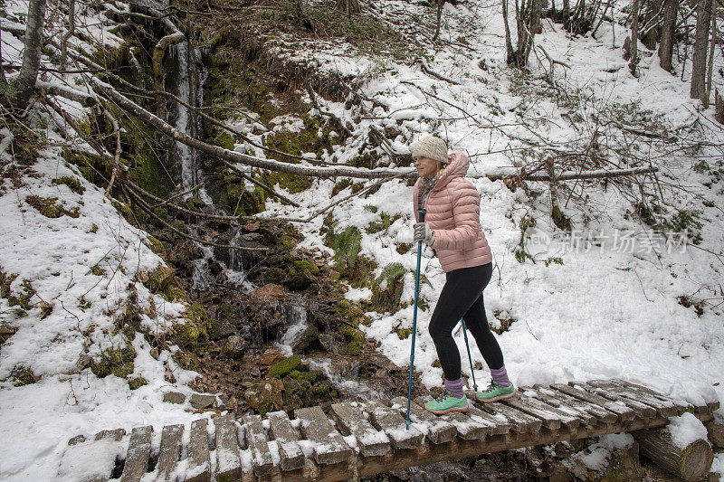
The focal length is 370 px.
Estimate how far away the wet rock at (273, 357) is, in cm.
495.5
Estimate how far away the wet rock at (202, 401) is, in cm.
379.5
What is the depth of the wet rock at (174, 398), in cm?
368.8
